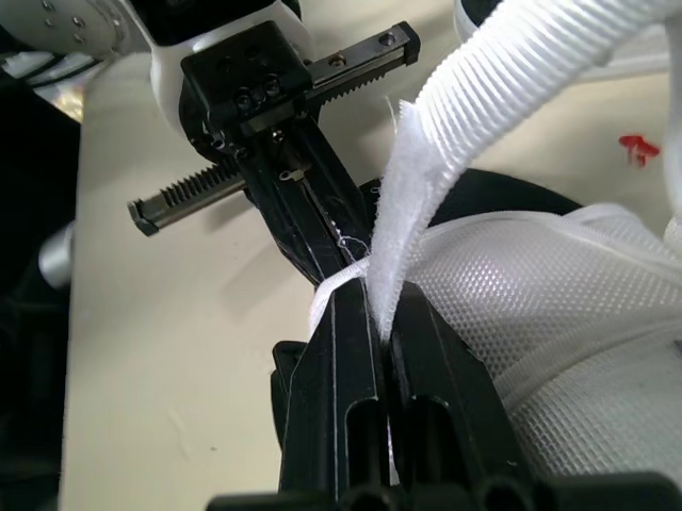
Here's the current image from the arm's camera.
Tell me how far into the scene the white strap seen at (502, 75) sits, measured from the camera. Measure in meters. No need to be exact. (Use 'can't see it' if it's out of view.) 0.06 m.
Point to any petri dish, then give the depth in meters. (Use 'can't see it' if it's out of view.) can't see it
